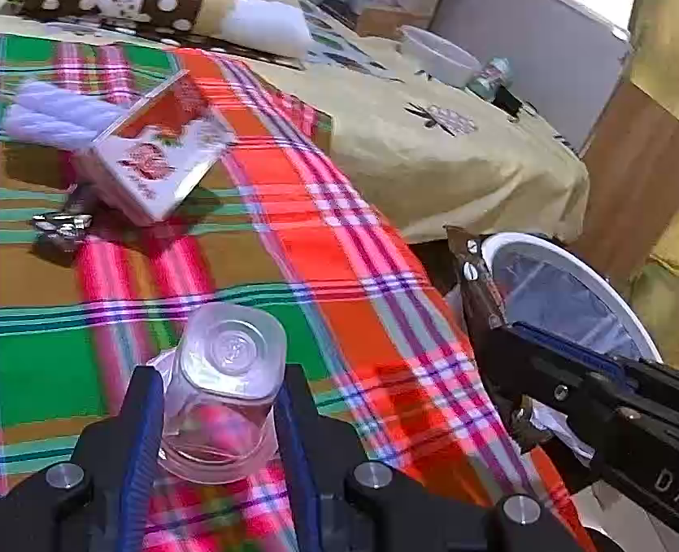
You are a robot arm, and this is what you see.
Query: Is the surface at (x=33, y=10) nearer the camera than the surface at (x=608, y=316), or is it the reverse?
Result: The surface at (x=608, y=316).
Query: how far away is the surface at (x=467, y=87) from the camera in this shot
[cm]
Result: 123.3 centimeters.
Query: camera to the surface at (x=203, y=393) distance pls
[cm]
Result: 10.9 centimeters.
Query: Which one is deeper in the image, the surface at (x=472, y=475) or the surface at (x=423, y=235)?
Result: The surface at (x=423, y=235).
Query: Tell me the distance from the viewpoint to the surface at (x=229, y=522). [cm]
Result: 16.2 centimeters.
